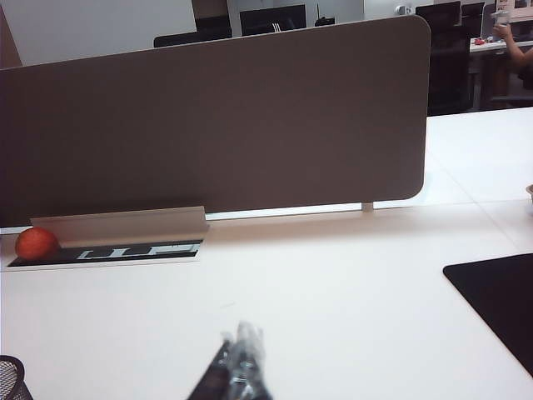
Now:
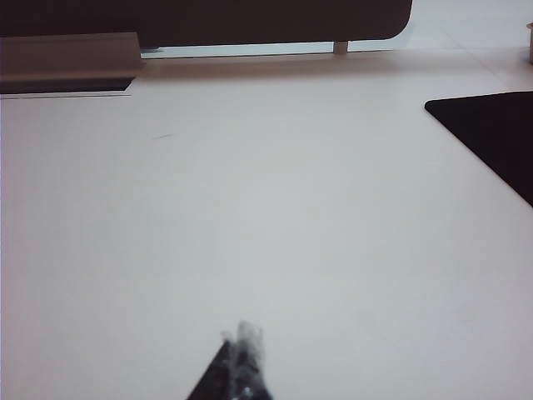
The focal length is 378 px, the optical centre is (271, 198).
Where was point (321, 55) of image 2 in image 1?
[352, 213]
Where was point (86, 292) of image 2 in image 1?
out of view
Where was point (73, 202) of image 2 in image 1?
[165, 374]
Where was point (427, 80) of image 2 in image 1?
[444, 241]
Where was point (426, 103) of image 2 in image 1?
[444, 268]
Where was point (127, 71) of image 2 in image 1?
[197, 233]
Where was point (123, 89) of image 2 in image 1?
[194, 255]
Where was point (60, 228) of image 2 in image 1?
out of view
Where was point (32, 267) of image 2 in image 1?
out of view
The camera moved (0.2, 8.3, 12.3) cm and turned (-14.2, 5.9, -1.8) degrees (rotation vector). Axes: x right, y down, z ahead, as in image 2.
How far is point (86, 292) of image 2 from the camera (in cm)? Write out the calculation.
Match in image 1: out of view, so can't triangulate
Depth by eye ~ 26.0 cm
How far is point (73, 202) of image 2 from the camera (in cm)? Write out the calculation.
Match in image 1: (165, 374)
Lens distortion: small
With the camera's turn undone = (165, 374) rotated by (14.2, -5.9, 1.8) degrees = (128, 270)
Disparity in y = 270 - 202 = 68 px
Pixels from centre = 270 - 198 = 72 px
Depth = (focal length * move down - pixels from centre * move ahead) / disparity = (378 * 8.3 - 72 * 12.3) / 68 = (3137.4 - 885.6) / 68 = 2251.8 / 68 = 33.1 cm
